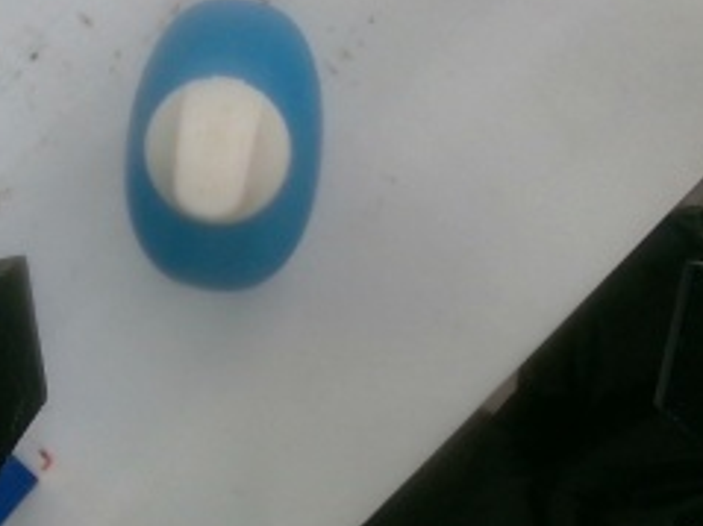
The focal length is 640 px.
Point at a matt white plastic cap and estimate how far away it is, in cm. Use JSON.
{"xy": [219, 133], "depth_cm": 13.5}
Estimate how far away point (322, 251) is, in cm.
33.6
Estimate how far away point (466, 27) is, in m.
0.336
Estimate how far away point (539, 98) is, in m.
0.340
